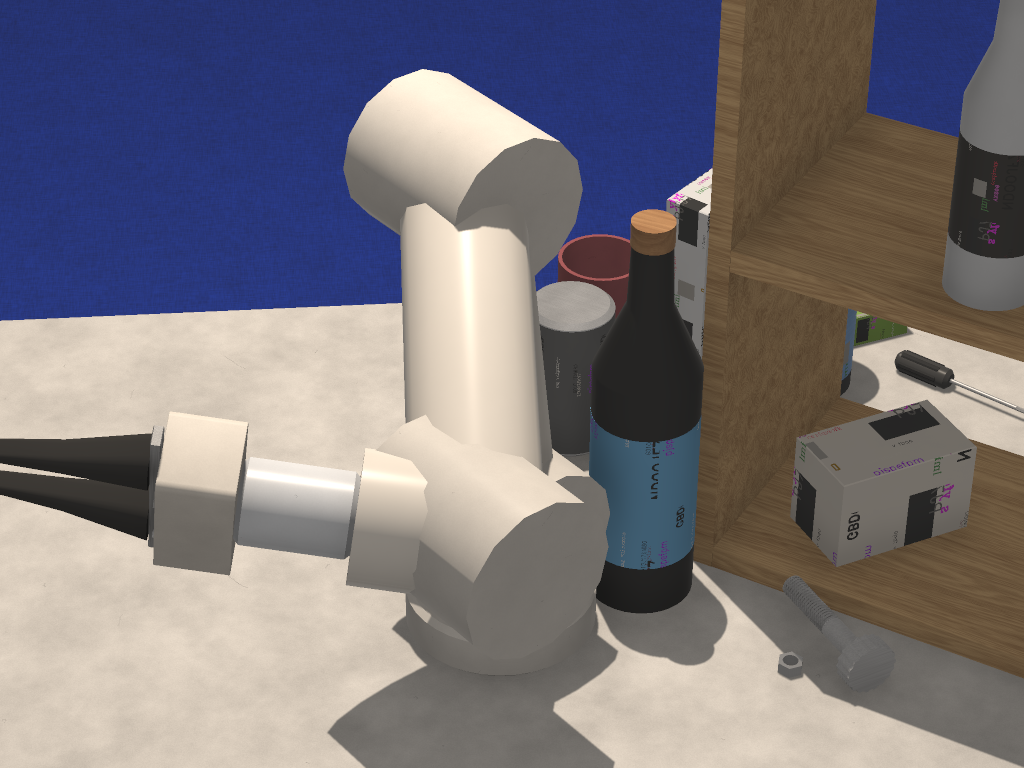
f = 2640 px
The box at (882,482) appears at a camera distance of 1.85 m.
Between the screwdriver at (937,374) and the nut at (791,668), the one lying at greater depth is the screwdriver.
The screwdriver at (937,374) lies at a distance from the nut at (791,668) of about 0.37 m.
The bottle at (647,431) is at a depth of 1.77 m.
